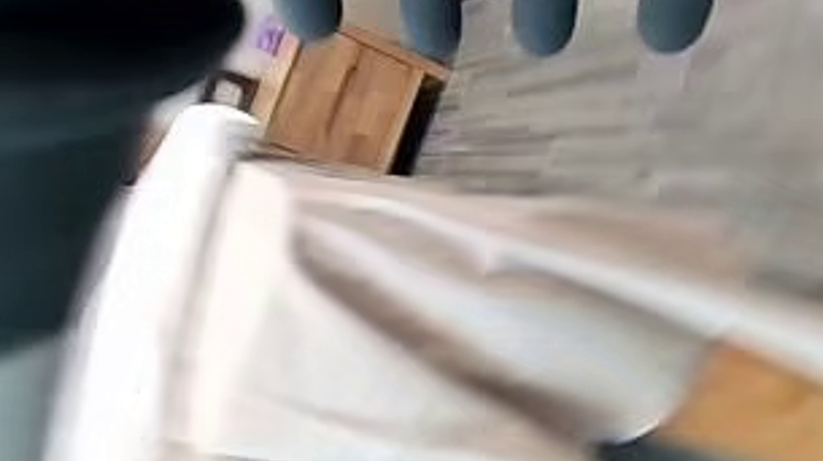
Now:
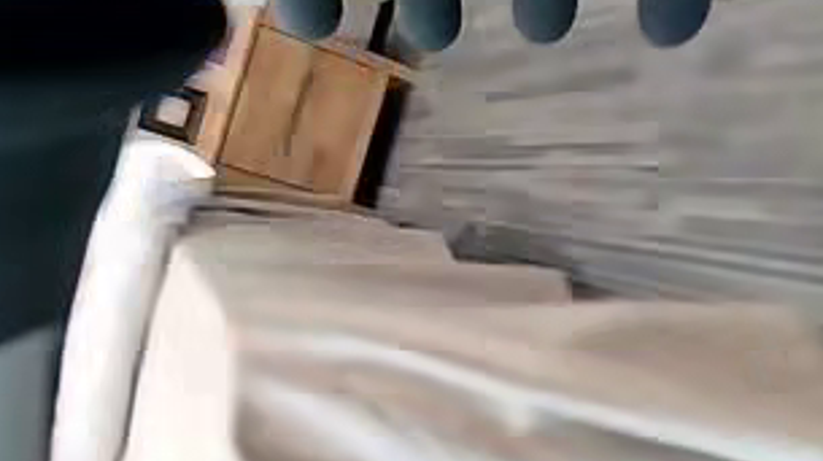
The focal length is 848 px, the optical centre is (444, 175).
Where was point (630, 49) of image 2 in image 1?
[632, 51]
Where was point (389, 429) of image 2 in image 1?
[407, 250]
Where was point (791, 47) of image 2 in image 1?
[761, 42]
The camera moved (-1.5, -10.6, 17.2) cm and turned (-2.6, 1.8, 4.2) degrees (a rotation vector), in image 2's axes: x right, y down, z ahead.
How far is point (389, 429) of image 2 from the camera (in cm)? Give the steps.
Match in image 1: (407, 250)
Lens distortion: small
Without the rotation = (407, 250) rotated by (2.6, -1.8, -4.2) degrees = (385, 215)
Disparity in y = 215 - 429 = -214 px
Pixels from centre = 215 - 175 = 40 px
Depth = (focal length * move down - pixels from centre * move ahead) / disparity = (848 * (-10.6) - 40 * 17.2) / (-214) = (-8988.8 - 688) / (-214) = -9676.8 / (-214) = 45.2 cm
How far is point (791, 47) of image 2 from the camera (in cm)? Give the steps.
Match in image 1: (761, 42)
Lens distortion: small
Without the rotation = (761, 42) rotated by (2.6, -1.8, -4.2) degrees = (722, -18)
Disparity in x = 722 - 791 = -69 px
Pixels from centre = 722 - 444 = 278 px
Depth = (focal length * move right - pixels from centre * move ahead) / disparity = (848 * (-1.5) - 278 * 17.2) / (-69) = (-1272 - 4781.6) / (-69) = -6053.6 / (-69) = 87.7 cm
